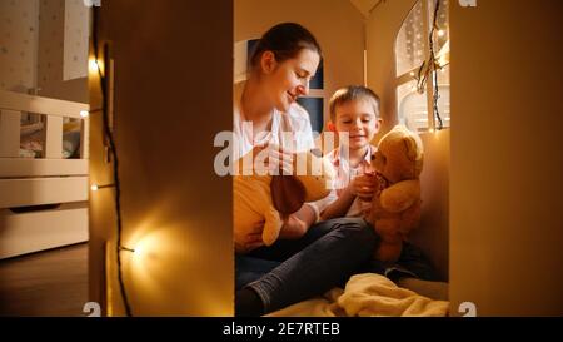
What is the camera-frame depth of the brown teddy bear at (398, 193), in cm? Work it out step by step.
Edge pixels: (402, 126), (388, 262)
Physical span across the view ~ 38.8 cm
Span in pixels = sqrt((402 - 388)**2 + (262 - 126)**2) = 137 px
Focal length ~ 360 px
Distance = focal length * physical span / span in pixels = 360 * 38.8 / 137 = 102.0 cm
